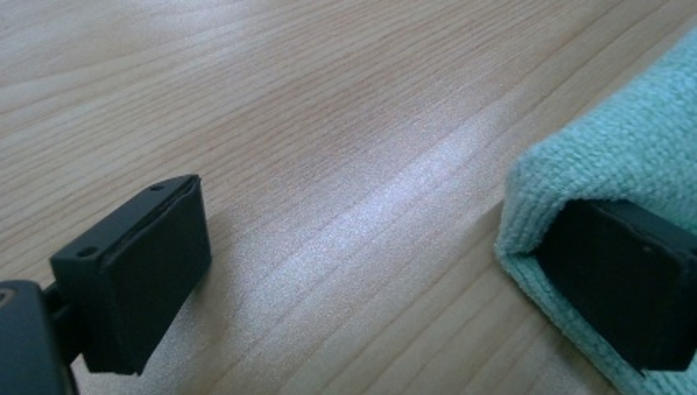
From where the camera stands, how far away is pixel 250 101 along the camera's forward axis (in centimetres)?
11.8

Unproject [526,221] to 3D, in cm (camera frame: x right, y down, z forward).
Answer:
(4.1, 0.5, 8.3)

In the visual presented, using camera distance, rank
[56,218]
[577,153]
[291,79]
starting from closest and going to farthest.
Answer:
[577,153], [56,218], [291,79]

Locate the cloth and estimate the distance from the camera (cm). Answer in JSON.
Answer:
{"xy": [625, 148], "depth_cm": 7.6}

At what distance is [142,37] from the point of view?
0.422 ft

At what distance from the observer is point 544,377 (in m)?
0.087

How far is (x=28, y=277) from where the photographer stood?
3.68 inches

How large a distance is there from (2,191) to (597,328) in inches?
6.17

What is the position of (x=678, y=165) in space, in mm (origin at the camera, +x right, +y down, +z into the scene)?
(71, -7, 76)

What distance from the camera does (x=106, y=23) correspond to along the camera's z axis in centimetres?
13.1

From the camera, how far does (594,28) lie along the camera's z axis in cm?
13.7

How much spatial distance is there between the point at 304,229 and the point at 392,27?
0.279ft

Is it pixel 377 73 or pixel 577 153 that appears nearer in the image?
pixel 577 153

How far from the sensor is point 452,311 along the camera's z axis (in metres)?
0.093

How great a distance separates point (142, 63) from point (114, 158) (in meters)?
0.038

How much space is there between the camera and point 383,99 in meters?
0.120

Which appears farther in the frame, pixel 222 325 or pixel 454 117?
pixel 454 117
